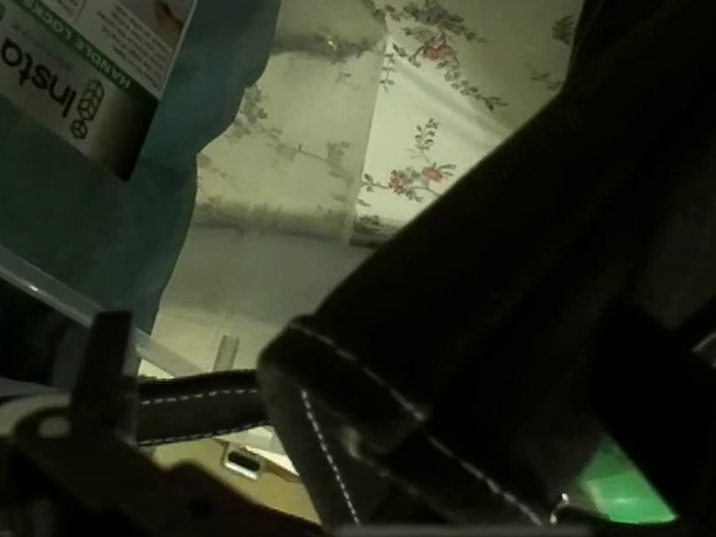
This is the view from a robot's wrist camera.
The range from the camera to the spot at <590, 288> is 0.16 m.
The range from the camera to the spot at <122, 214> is 0.35 m.
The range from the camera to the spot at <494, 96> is 0.53 m.
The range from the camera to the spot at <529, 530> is 0.10 m.
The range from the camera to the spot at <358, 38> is 0.53 m.
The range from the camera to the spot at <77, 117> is 0.32 m.
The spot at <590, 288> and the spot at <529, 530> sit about 0.06 m from each other.
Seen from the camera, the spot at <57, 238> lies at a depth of 0.31 m.
